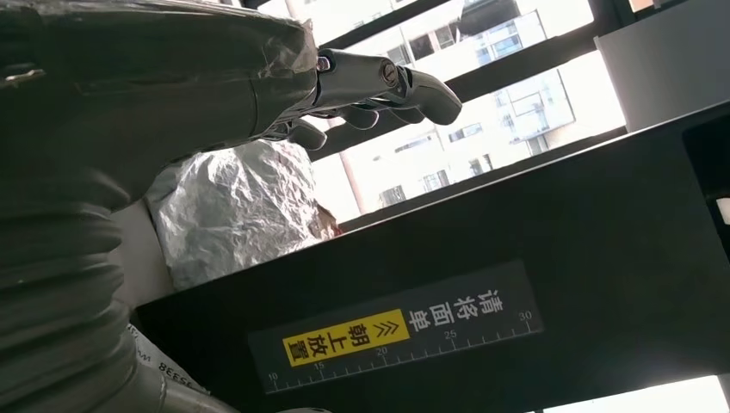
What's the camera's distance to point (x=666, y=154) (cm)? ~22.4 cm
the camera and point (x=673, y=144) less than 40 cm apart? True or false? True
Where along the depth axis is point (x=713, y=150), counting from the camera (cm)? ~22.4 cm
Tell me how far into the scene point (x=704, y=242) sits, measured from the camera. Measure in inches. ~8.8 in
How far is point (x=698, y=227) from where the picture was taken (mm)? ~223 mm
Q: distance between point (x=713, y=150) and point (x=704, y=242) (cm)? ~5.6 cm
